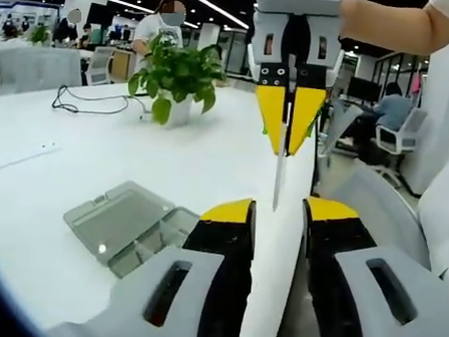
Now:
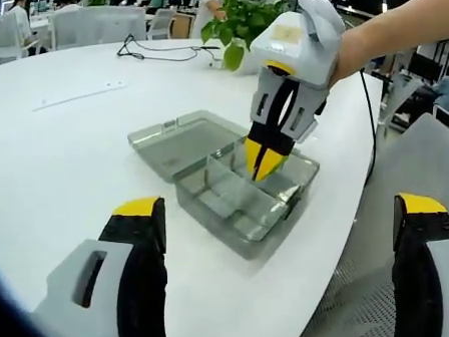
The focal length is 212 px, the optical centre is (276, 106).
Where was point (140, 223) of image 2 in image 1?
on the gripper
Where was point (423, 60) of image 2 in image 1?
[361, 83]
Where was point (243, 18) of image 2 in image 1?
[168, 68]
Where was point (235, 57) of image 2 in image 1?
[162, 110]
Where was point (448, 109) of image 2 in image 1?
[392, 128]
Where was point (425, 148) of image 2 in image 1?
[360, 201]
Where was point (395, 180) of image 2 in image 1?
hidden
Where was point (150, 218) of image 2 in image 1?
on the gripper
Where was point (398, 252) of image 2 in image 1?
on the gripper
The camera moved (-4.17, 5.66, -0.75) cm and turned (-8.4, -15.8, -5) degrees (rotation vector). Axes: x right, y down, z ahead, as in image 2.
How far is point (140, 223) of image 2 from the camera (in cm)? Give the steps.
Same point in image 1: it moves with the camera, so can't triangulate
Estimated depth ≈ 6.1 cm
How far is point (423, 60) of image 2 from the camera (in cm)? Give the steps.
Same point in image 1: (361, 83)
Lens distortion: too large to triangulate
Estimated depth ≈ 276.1 cm
